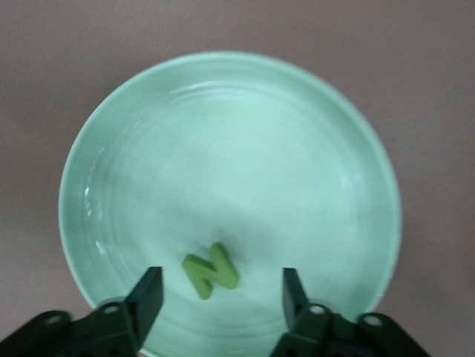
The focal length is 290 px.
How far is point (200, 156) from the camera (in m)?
0.180
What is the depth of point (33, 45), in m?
0.179
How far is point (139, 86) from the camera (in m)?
0.154
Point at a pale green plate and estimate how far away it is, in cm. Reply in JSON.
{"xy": [223, 112], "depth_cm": 17.2}
